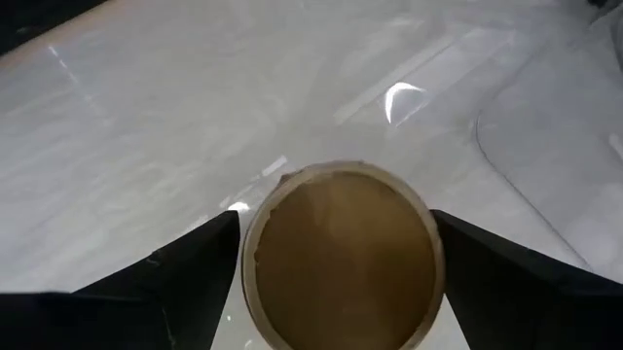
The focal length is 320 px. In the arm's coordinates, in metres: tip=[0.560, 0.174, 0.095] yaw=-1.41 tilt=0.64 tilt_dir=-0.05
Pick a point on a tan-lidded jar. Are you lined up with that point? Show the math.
Tan-lidded jar: pixel (340, 255)
Going straight down, the gripper lands at: (341, 227)
Gap right in the image ≈ -0.007 m
Gap up in the image ≈ -0.009 m
Image right, in the arm's axes = (cos(yaw), sin(yaw)) = (cos(-1.41), sin(-1.41)) = (0.160, -0.987)
Image up, in the arm's axes = (-sin(yaw), cos(yaw)) = (0.987, 0.160)
Move = gap right × image right + gap up × image up = -0.007 × (0.160, -0.987) + (-0.009) × (0.987, 0.160) = (-0.010, 0.005) m
Target = tip + move = (0.560, 0.174) + (-0.010, 0.005) = (0.550, 0.179) m
Length of the move = √((-0.010)² + 0.005²) = 0.011 m
Lined up (within 0.02 m)? 0.011 < 0.02, so yes
